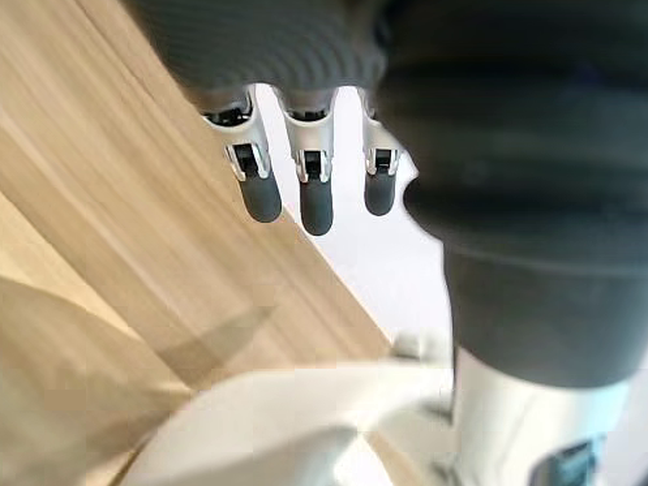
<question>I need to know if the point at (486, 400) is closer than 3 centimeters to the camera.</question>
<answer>no</answer>
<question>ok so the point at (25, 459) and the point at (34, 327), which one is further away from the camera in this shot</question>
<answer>the point at (34, 327)</answer>
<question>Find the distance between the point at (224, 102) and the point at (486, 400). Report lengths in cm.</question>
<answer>8.2 centimeters</answer>
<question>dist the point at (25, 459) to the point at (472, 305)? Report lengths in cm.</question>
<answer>8.2 centimeters</answer>
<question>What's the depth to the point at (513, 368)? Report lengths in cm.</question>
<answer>5.5 centimeters</answer>
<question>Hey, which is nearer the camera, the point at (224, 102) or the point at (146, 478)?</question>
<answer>the point at (146, 478)</answer>
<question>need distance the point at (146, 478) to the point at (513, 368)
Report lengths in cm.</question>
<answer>6.7 centimeters</answer>
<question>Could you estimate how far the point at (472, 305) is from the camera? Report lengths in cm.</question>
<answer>5.6 centimeters</answer>
